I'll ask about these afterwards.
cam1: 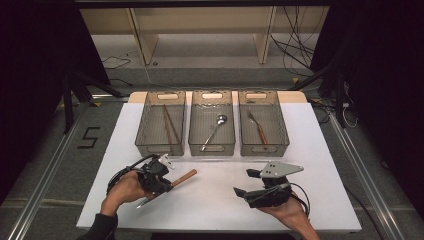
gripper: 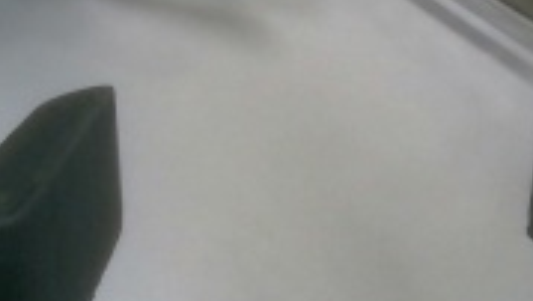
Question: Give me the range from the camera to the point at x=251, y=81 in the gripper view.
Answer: 25.2 cm

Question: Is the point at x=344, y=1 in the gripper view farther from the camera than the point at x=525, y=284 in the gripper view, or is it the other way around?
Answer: the point at x=344, y=1 in the gripper view

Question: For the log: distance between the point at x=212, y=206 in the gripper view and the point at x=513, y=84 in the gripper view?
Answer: 11.8 cm

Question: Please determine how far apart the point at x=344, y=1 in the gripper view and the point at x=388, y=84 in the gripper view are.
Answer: 5.1 cm

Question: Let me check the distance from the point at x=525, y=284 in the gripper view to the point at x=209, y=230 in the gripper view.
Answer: 9.8 cm

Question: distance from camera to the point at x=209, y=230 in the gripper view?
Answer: 21.7 cm

